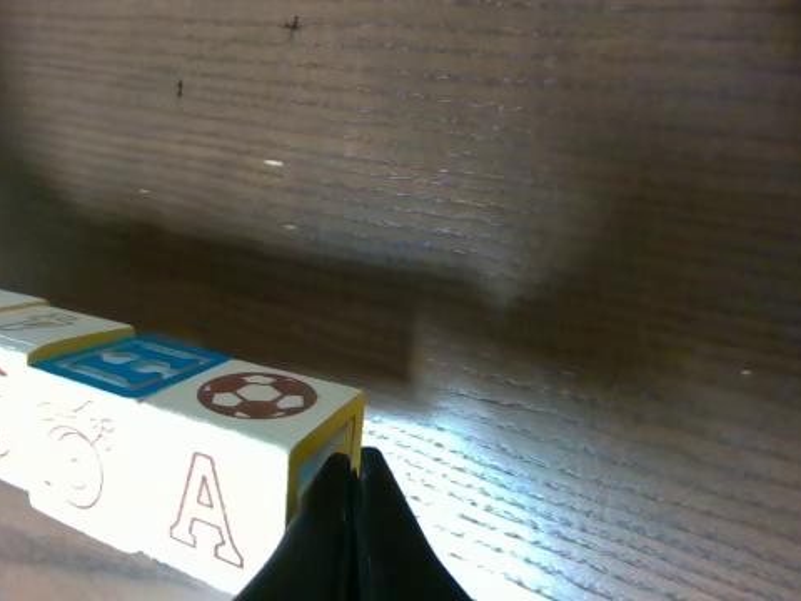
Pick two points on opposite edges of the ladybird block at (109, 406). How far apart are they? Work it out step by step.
Real span ≈ 4.0 cm
Opposite edges: (58, 518), (142, 336)
Span in pixels = √((142 - 58)² + (518 - 336)²) = 200 px
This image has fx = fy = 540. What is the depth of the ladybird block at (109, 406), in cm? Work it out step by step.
Depth = focal length × real span / span in pixels = 540 × 4.0 / 200 = 10.8 cm
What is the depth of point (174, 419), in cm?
9.1
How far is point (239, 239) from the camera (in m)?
0.150
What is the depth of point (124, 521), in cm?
9.9
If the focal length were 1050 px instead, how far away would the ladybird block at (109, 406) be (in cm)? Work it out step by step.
Depth = focal length × real span / span in pixels = 1050 × 4.0 / 200 = 21.0 cm
